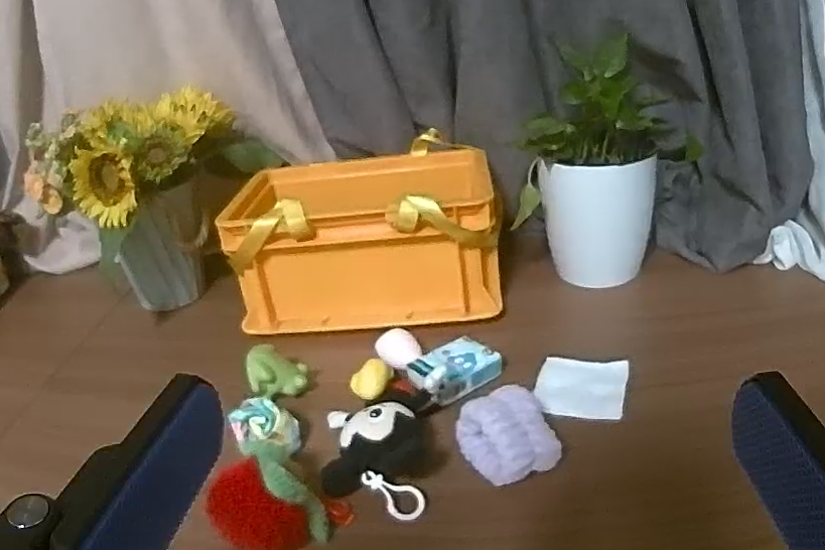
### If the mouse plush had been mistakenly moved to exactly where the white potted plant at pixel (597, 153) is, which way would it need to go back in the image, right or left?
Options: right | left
left

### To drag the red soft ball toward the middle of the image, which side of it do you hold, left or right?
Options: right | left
right

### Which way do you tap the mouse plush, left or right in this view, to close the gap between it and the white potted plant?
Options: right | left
right

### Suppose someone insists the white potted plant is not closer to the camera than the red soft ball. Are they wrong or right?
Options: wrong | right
right

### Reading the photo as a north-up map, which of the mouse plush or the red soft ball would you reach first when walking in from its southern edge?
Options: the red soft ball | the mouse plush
the red soft ball

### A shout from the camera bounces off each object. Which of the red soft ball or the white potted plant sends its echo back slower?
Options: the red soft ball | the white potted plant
the white potted plant

